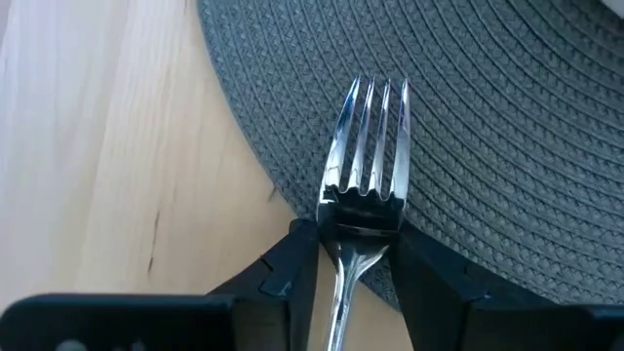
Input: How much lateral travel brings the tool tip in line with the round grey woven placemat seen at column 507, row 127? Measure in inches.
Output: Right by 2.0 inches.
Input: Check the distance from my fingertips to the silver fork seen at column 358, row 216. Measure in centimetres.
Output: 1.8 centimetres.
